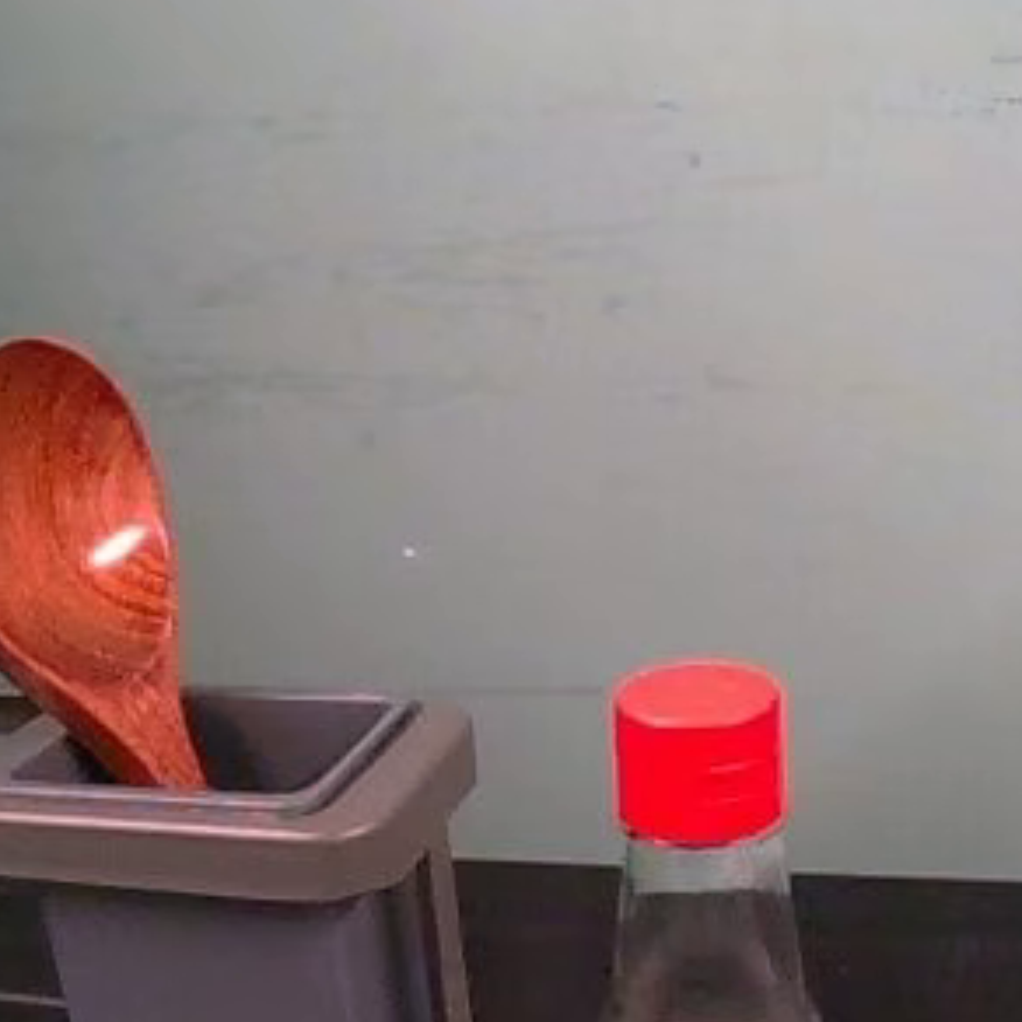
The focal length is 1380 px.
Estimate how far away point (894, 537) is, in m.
0.754
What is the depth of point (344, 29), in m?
0.710
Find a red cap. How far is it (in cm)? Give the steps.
Location: (701, 719)
Edge pixels: (700, 663), (700, 845)
Size in the image = 845 − 663 = 182 px
True size ≈ 3.2 cm
Distance from the camera = focal length × true size ÷ size in the image = 1380 × 3.2 ÷ 182 = 24.3 cm
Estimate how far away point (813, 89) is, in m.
0.676
